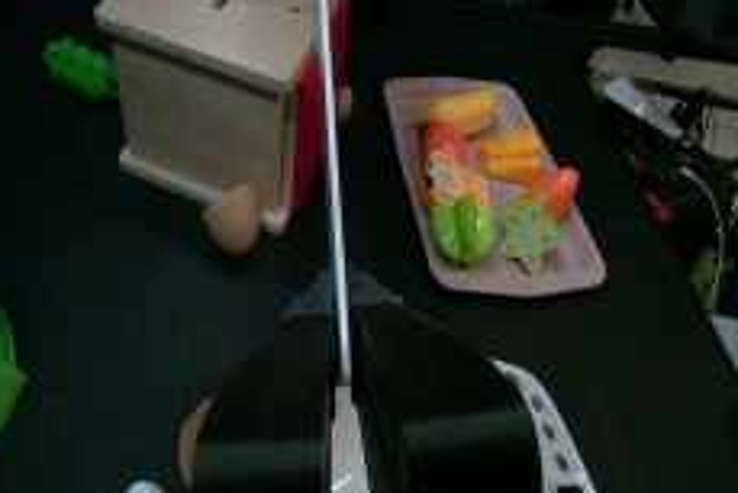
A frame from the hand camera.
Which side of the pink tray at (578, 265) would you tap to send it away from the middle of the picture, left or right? left
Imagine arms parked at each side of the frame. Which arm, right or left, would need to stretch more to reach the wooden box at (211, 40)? right
